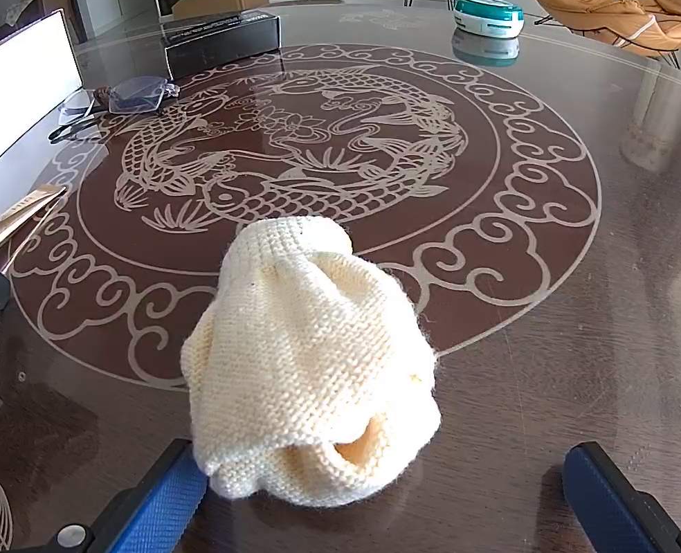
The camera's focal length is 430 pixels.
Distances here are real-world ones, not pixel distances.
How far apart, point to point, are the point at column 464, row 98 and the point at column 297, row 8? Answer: They're about 36.8 centimetres apart.
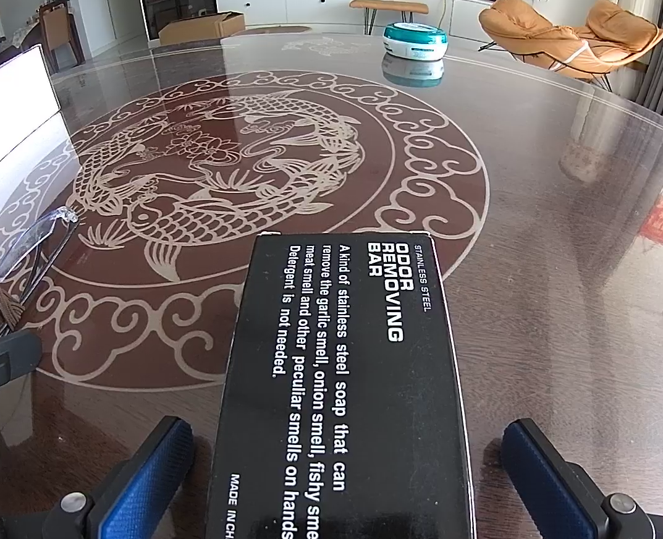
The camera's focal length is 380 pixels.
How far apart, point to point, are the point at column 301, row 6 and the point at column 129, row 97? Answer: They're about 271.1 centimetres apart.
